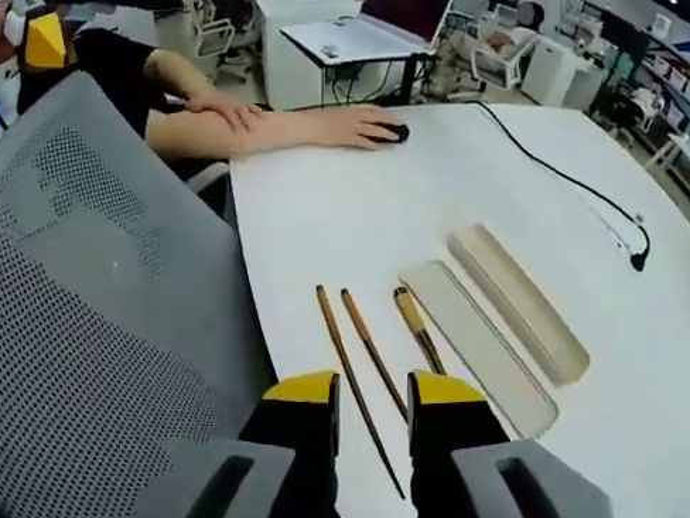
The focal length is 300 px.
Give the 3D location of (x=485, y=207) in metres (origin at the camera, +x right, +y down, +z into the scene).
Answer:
(0.209, -0.076, 0.406)

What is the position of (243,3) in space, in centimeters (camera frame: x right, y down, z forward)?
(-129.3, -298.8, 243.4)

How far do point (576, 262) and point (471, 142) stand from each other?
30.4cm

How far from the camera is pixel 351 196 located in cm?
40.4

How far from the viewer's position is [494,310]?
30.7cm

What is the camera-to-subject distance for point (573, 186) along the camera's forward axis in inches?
18.22

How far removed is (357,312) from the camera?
0.303m

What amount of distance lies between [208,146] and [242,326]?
0.901 feet

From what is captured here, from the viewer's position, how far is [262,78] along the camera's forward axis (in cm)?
234.3

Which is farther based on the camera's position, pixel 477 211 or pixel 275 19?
pixel 275 19

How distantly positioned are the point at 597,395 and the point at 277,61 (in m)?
2.151

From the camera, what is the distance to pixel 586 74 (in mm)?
2291

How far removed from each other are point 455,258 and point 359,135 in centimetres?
25.3

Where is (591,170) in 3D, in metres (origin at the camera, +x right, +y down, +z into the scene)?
(0.589, -0.204, 0.513)

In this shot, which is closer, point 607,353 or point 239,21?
point 607,353

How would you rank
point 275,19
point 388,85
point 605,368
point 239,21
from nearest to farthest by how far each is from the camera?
point 605,368, point 275,19, point 388,85, point 239,21

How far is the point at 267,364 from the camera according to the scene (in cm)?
31.9

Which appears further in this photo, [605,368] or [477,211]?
[477,211]

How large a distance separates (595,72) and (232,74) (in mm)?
4460

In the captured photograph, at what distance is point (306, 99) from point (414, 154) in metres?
1.795

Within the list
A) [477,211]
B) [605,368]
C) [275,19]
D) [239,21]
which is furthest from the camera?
[239,21]

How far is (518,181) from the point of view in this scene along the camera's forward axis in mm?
452

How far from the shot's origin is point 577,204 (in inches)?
16.97
